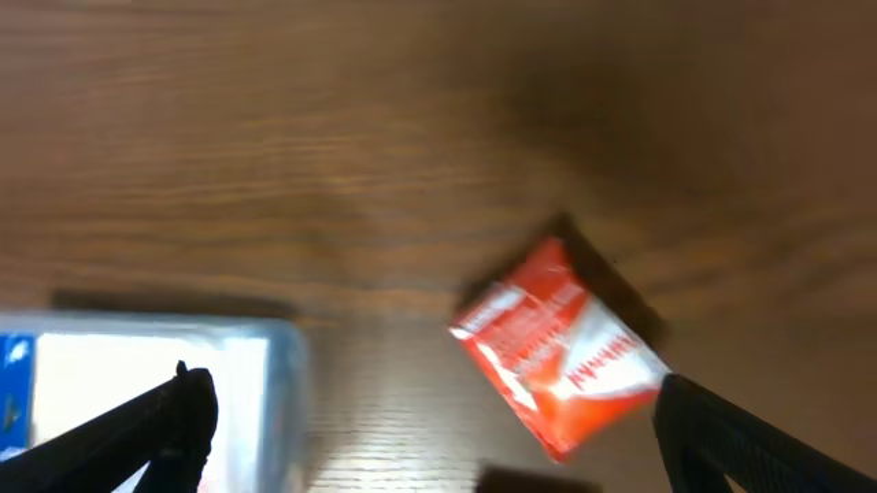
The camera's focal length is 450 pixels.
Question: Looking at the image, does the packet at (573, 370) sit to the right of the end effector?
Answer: yes

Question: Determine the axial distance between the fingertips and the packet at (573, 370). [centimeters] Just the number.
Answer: 9.1

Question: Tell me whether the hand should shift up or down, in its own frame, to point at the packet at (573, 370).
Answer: down

